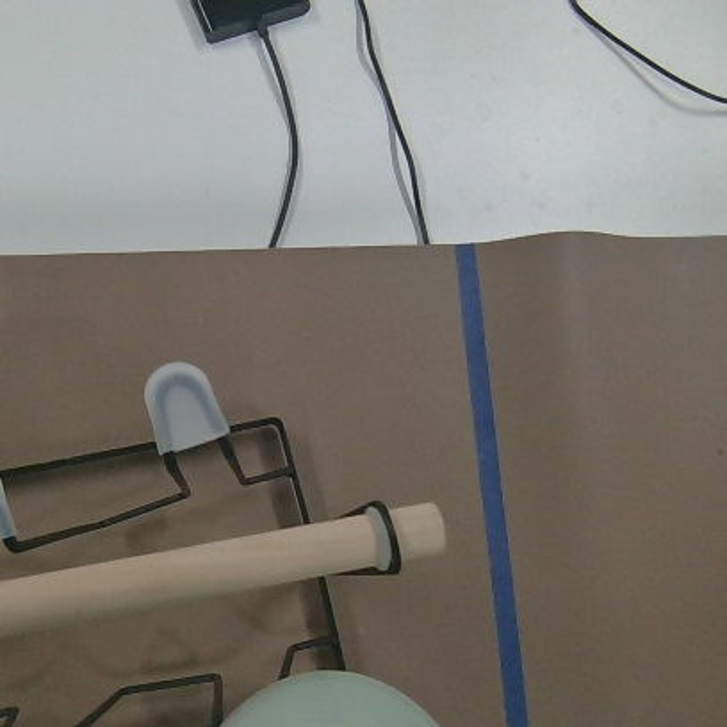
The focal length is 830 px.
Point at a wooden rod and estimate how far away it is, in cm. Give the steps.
Position in the image: (43, 597)
Edges: (30, 575), (40, 630)
Apparent size = sqrt((40 - 30)**2 + (630 - 575)**2) = 56 px
True size ~ 1.3 cm
Distance from the camera = focal length * true size / apparent size = 830 * 1.3 / 56 = 19.3 cm
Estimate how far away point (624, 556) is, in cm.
39.7
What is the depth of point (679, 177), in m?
0.547
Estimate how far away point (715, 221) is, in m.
0.542
